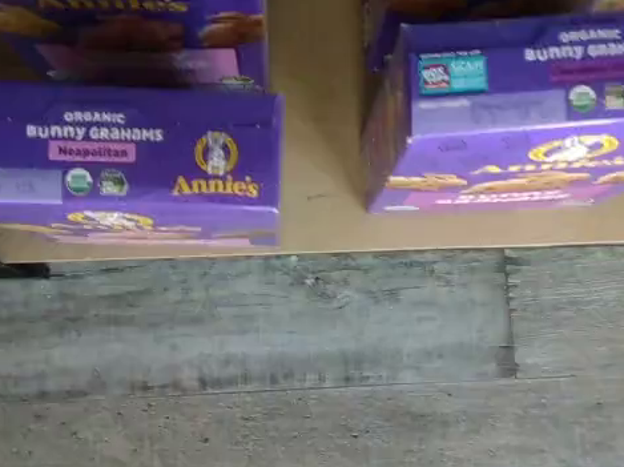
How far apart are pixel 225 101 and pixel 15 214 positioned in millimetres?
101

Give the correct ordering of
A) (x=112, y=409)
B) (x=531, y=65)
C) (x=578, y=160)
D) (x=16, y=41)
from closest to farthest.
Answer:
1. (x=531, y=65)
2. (x=578, y=160)
3. (x=16, y=41)
4. (x=112, y=409)

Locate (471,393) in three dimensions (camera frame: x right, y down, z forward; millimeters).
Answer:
(109, 109, 552)

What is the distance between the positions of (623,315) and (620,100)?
0.977 feet

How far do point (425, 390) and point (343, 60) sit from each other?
228mm

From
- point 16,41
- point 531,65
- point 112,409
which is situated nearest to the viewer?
point 531,65

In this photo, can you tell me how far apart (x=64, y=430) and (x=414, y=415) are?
0.239m

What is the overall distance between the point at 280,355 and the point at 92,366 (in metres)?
0.130

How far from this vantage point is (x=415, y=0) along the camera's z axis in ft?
1.295

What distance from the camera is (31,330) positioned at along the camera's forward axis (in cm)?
55.5

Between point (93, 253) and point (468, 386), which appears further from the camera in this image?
point (468, 386)

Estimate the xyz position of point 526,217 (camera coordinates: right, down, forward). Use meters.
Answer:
(0.131, -0.010, 0.498)

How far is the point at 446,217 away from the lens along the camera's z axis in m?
0.498

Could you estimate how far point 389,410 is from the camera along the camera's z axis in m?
0.549

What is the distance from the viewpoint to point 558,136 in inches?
12.24

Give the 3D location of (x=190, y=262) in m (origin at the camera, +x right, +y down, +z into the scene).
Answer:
(-0.086, 0.021, 0.563)

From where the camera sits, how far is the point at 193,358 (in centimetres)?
55.4

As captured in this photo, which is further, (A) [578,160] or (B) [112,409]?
(B) [112,409]

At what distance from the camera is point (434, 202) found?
17.70 inches

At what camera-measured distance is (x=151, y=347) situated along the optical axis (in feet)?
1.819

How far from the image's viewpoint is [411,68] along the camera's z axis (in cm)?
30.0

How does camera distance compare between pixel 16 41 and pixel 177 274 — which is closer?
pixel 16 41

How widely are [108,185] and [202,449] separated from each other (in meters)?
0.301
